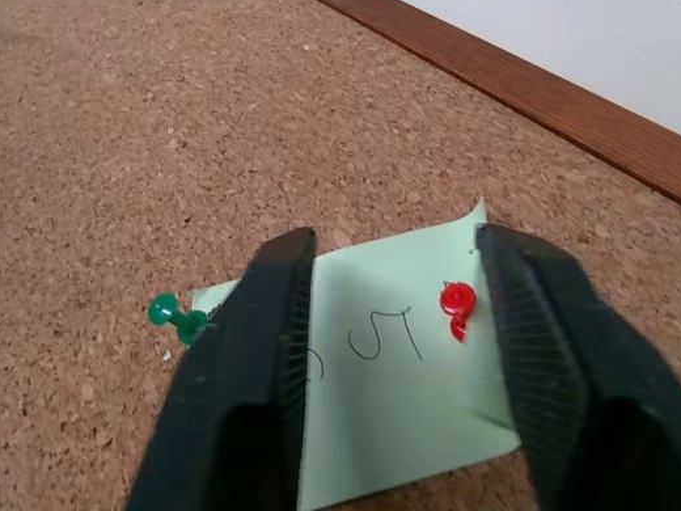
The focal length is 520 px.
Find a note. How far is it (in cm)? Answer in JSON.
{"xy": [392, 416], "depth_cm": 9.4}
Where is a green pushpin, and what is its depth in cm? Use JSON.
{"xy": [164, 311], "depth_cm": 9.9}
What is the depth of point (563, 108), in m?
0.136
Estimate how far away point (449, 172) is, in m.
0.130
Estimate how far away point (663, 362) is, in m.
0.060
